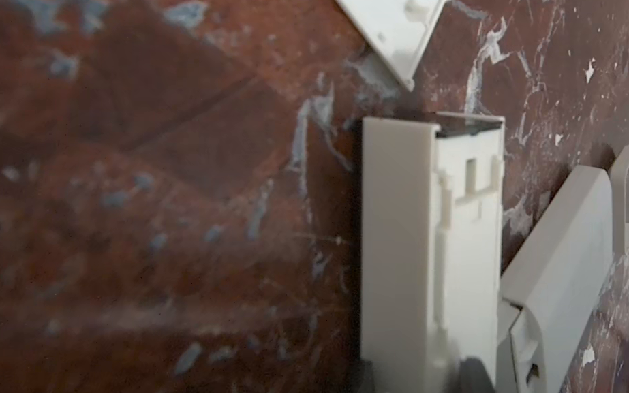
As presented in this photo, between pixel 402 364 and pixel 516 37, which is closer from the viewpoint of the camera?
pixel 402 364

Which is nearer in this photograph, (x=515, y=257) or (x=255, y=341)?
(x=255, y=341)

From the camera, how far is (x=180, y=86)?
7.2cm

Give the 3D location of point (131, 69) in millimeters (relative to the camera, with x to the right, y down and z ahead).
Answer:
(-24, -17, 67)

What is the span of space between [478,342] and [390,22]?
68mm

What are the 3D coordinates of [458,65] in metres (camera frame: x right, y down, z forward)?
(0.040, -0.034, 0.120)

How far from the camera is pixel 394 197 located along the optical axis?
8.7cm

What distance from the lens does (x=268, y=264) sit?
0.291ft

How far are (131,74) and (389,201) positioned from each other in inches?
1.85

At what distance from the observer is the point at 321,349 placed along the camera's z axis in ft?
0.33

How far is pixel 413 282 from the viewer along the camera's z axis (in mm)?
87

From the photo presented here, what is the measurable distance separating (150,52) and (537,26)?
0.455ft

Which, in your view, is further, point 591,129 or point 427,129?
point 591,129

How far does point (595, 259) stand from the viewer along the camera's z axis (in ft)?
0.59

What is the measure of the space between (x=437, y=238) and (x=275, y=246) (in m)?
0.03

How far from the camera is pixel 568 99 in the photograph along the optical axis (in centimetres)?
18.3

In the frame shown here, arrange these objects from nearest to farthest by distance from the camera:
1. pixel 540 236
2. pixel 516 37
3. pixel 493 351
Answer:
pixel 493 351 < pixel 516 37 < pixel 540 236

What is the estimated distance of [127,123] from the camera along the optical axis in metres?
0.07

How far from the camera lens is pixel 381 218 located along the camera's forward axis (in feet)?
0.30

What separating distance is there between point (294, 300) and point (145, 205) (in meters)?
0.03

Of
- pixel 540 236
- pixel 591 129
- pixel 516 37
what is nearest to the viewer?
pixel 516 37

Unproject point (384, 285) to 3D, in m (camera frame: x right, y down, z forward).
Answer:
(0.015, 0.016, 0.092)
